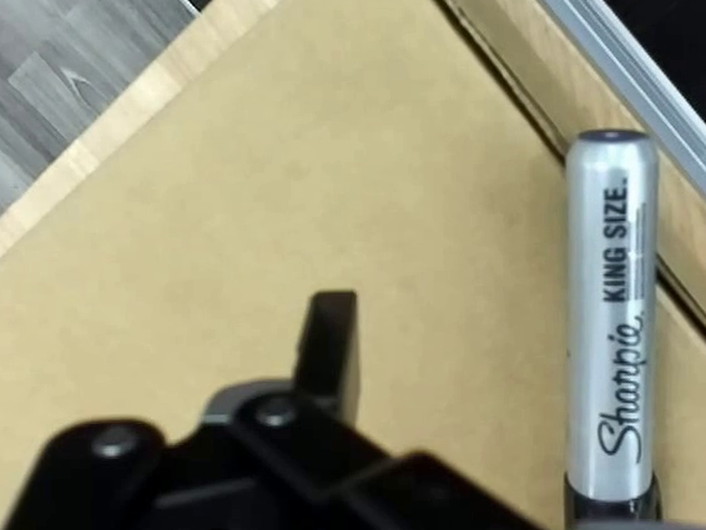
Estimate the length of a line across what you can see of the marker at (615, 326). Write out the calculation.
Real span ≈ 2.0 cm
Edge pixels: (568, 326), (654, 326)
Span in pixels = 654 − 568 = 86 px
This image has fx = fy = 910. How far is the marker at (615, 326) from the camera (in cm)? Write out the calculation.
Depth = focal length × real span ÷ span in pixels = 910 × 2.0 ÷ 86 = 21.2 cm
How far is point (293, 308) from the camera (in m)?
0.242
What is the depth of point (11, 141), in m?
1.274
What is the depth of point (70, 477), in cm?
10.1
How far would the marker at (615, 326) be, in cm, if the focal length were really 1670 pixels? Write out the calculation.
Depth = focal length × real span ÷ span in pixels = 1670 × 2.0 ÷ 86 = 38.8 cm
